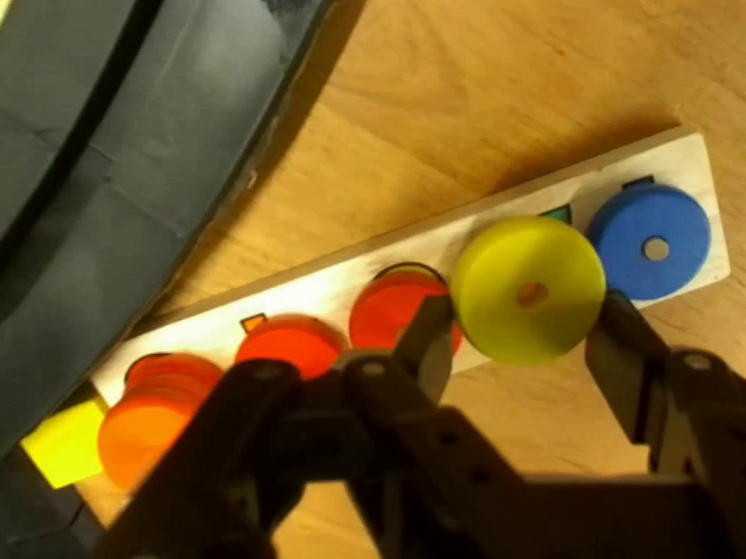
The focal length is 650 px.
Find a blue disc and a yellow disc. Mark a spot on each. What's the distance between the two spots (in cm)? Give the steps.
Blue disc: at (635, 234), depth ~ 20.0 cm
Yellow disc: at (506, 286), depth ~ 15.1 cm
Difference in the image plane ~ 4.9 cm
Depth difference = 20.0 - 15.1 = 4.9 cm
Total distance = sqrt(difference in the image plane**2 + depth difference**2) = sqrt(4.9**2 + 4.9**2) = 6.9 cm
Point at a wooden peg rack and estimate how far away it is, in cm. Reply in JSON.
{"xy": [327, 296], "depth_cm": 21.7}
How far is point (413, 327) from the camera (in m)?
0.142
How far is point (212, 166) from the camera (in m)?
0.164
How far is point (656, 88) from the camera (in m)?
0.208
